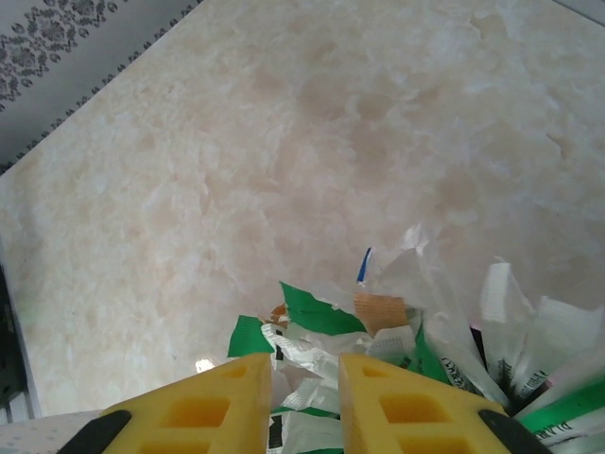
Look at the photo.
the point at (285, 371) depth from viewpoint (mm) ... 341
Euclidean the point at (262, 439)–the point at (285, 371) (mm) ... 274
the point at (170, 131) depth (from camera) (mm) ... 492
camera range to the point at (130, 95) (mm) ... 546
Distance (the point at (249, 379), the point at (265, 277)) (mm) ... 304
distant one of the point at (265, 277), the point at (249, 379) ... point at (265, 277)
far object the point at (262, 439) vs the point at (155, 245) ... point at (155, 245)
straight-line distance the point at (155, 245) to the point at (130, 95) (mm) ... 256
